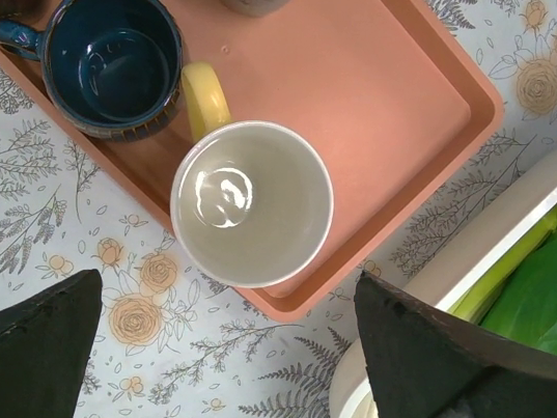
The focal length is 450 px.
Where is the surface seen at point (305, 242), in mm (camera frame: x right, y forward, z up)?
(13, 236, -18)

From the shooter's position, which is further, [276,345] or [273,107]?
[276,345]

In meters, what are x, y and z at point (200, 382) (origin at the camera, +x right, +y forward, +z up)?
(-0.061, 0.340, -0.136)

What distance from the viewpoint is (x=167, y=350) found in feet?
1.09

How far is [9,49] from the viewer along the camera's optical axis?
0.24 meters

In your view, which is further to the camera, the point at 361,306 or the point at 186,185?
the point at 186,185

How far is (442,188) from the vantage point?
1.218ft

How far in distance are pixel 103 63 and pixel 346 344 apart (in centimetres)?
27.9

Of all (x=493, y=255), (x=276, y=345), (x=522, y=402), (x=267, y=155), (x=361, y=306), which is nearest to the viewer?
(x=522, y=402)

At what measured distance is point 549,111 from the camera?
0.39m

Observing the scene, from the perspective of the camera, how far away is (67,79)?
253 mm

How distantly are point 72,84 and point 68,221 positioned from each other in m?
0.10

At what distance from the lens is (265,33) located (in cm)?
31.3

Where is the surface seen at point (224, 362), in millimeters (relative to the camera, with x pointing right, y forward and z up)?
(-43, 343, -120)

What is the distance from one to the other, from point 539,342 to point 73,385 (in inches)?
11.80

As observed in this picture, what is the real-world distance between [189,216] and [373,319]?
5.69 inches

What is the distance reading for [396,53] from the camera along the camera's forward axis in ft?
1.10

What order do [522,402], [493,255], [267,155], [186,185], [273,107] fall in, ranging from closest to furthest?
[522,402]
[186,185]
[267,155]
[493,255]
[273,107]

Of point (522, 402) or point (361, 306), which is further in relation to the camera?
point (361, 306)

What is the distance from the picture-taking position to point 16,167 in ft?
0.97

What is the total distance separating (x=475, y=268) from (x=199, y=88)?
0.20m

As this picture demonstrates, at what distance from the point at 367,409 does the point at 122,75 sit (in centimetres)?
28.8

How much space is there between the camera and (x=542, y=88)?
1.254ft
